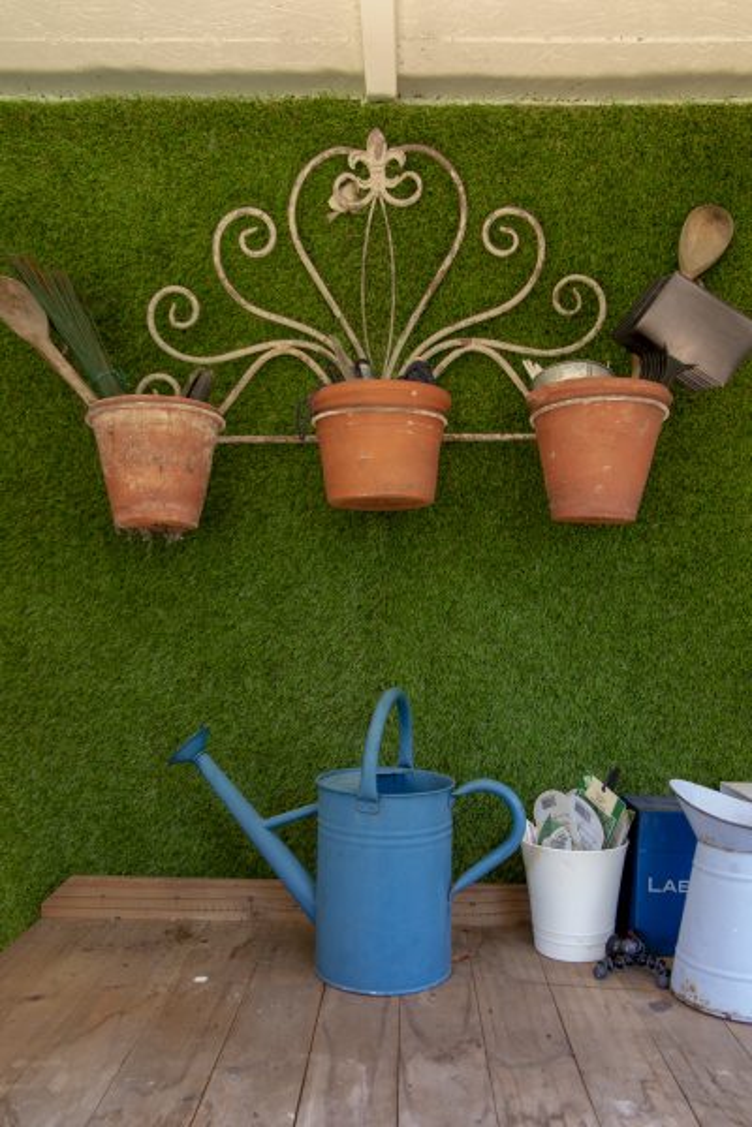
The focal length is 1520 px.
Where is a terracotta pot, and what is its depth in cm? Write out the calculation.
Location: (598, 446)
Opposite edges: (581, 523), (611, 376)
Apparent size = √((611 - 581)² + (523 - 376)²) = 150 px
Physical size ≈ 17.8 cm
Distance = focal length · physical size / apparent size = 1520 · 17.8 / 150 = 180.4 cm
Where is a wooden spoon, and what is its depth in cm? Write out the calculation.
Location: (704, 239)
Opposite edges: (687, 277), (717, 205)
Apparent size = √((717 - 687)² + (277 - 205)²) = 78 px
Physical size ≈ 9.9 cm
Distance = focal length · physical size / apparent size = 1520 · 9.9 / 78 = 192.9 cm
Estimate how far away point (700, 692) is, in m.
1.981
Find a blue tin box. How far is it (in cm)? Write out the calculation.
Location: (657, 870)
Opposite edges: (653, 951), (660, 795)
Apparent size = √((660 - 653)² + (951 - 795)²) = 156 px
Physical size ≈ 18.8 cm
Distance = focal length · physical size / apparent size = 1520 · 18.8 / 156 = 183.2 cm
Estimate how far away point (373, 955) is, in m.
1.734
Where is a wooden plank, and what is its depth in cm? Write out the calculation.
Location: (241, 902)
Opposite edges: (49, 898), (527, 906)
Apparent size = √((527 - 49)² + (906 - 898)²) = 478 px
Physical size ≈ 61.5 cm
Distance = focal length · physical size / apparent size = 1520 · 61.5 / 478 = 195.6 cm
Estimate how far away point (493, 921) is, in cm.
194.1
